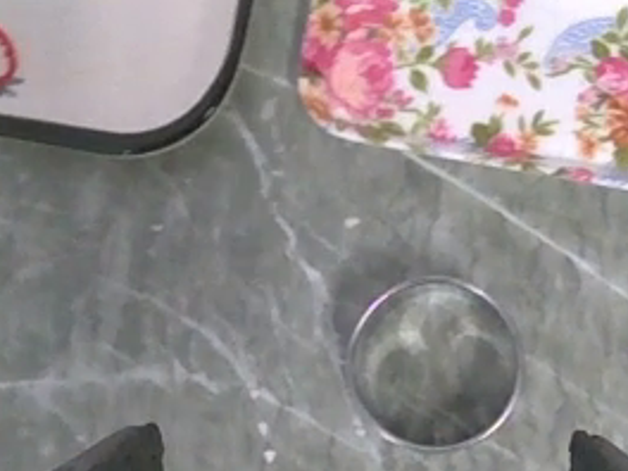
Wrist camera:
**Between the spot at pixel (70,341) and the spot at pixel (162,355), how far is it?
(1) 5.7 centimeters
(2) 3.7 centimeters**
2

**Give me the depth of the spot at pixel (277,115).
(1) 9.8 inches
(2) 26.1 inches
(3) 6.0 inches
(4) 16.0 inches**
4

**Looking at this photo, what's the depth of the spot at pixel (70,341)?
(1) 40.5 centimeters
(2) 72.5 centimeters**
1

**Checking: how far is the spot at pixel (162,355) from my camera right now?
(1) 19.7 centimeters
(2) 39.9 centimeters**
2

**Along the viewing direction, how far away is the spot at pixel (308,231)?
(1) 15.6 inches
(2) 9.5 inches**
1

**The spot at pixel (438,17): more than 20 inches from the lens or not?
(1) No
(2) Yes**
1

